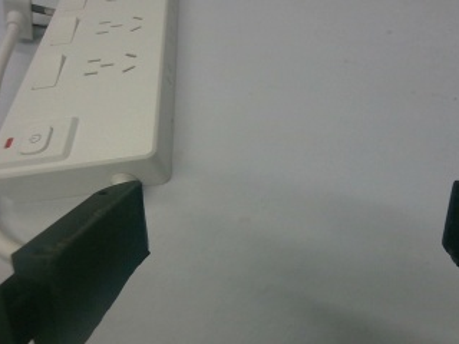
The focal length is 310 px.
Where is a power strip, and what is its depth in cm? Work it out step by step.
Position in the image: (86, 131)
Opposite edges: (16, 97), (172, 102)
Size in the image = √((172 − 16)² + (102 − 97)²) = 156 px
Physical size ≈ 8.9 cm
Depth = focal length × physical size ÷ size in the image = 310 × 8.9 ÷ 156 = 17.7 cm
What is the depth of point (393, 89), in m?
0.210
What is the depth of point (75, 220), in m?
0.070
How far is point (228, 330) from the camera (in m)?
0.132
